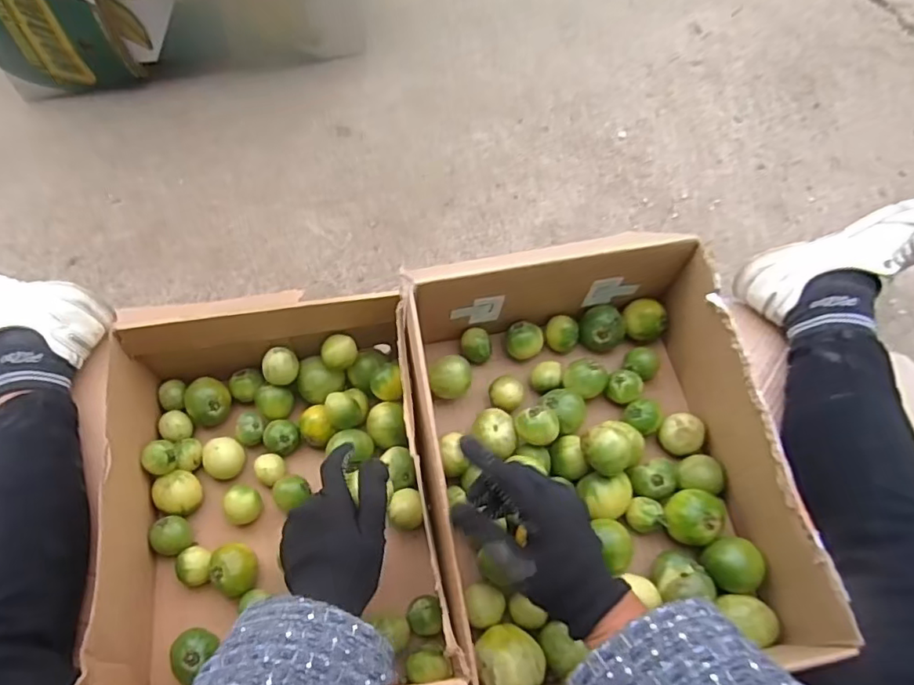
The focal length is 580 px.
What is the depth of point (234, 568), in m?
0.500
